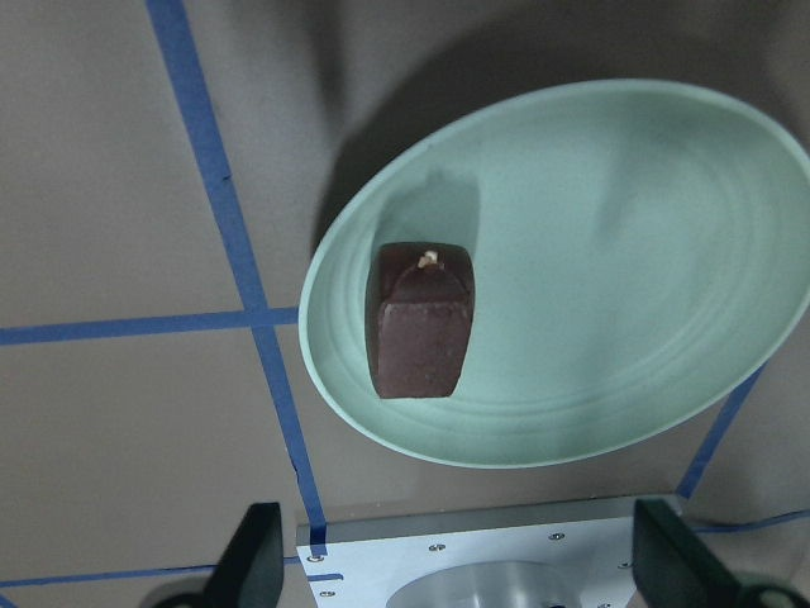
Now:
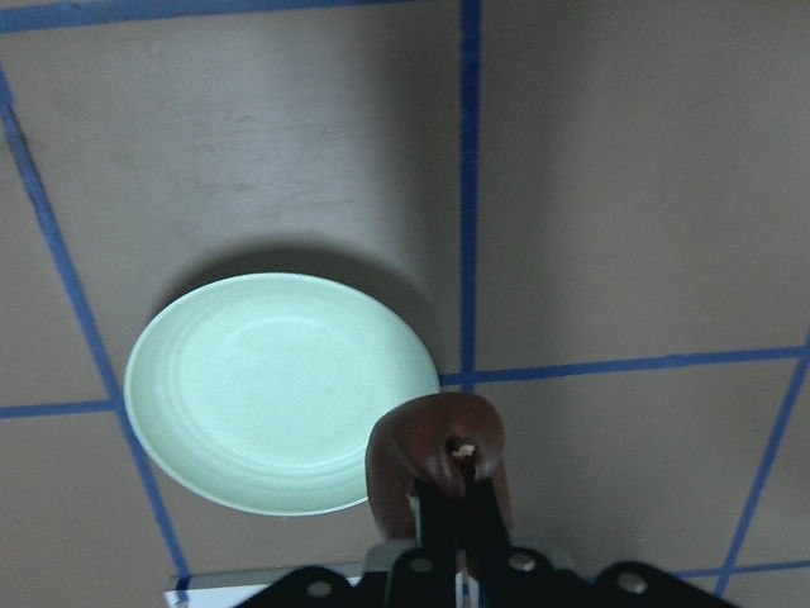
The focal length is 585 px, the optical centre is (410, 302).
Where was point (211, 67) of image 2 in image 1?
out of view
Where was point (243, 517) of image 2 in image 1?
[406, 462]
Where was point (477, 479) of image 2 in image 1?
on the gripper
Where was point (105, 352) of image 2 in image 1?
[242, 235]
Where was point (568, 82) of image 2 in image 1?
out of view
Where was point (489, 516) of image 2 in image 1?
on the gripper
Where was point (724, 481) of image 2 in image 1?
out of view
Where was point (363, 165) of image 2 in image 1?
out of view
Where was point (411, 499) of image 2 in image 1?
on the gripper
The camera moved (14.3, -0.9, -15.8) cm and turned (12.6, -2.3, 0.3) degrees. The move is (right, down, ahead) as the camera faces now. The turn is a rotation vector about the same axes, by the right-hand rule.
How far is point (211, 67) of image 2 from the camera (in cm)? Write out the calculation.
Same point in image 1: out of view, so can't triangulate
Depth ≈ 29.3 cm
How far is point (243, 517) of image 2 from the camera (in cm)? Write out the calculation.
Same point in image 1: (406, 462)
Lens distortion: small
Corrected for the turn = (406, 462) rotated by (-12.6, 2.3, -0.3) degrees = (432, 612)
Disparity in x = 432 − 243 = 189 px
Pixels from centre = 432 − 410 = 22 px
Depth = (focal length × move right − pixels from centre × move ahead) ÷ disparity = (585 × 14.3 − 22 × (-15.8)) ÷ 189 = (8365.5 − (-347.6)) ÷ 189 = 8713.1 ÷ 189 = 46.1 cm
